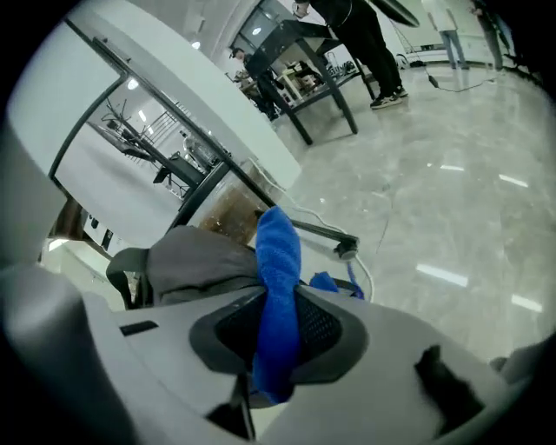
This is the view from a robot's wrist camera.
The distance from the camera to the cloth located at column 278, row 288 is 0.097 metres.
The distance separating pixel column 221, row 196 and pixel column 314, row 268 is roughly 0.554 metres.
Comparing pixel column 350, row 222 and pixel column 221, row 196, the more distant object is pixel column 221, row 196.
Looking at pixel column 314, row 268 and pixel column 304, row 144, what sits nearer the lens is pixel column 314, row 268.
Along the camera's viewing axis, pixel column 360, row 216 is 0.450 metres out.
The real-world distance between pixel column 350, row 222 and the cloth located at column 278, row 288 is approximately 0.459 metres.
In camera coordinates, pixel column 208, row 184 has a depth of 0.335 metres.
